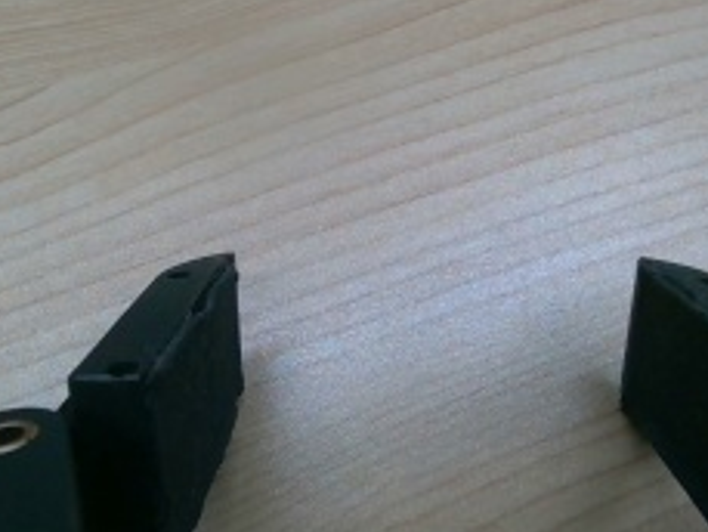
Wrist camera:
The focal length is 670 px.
Prompt: What's the range from the camera to pixel (199, 347) in cm?
Response: 7.7 centimetres

Prompt: Depth to pixel (533, 47), please. In cm, please.
Response: 14.6 centimetres

Prompt: Say how far pixel (638, 184) is from pixel (146, 425). In cm, please.
Response: 10.1 centimetres

Prompt: From where this photo was taken, how far away is pixel (706, 453) in cm?
Response: 7.3 centimetres

Prompt: Pixel (638, 184) closer than 6 centimetres to the lens?
Response: No

Prompt: How far is pixel (647, 347) from me, looking through this camera in cm?
Response: 8.6 centimetres

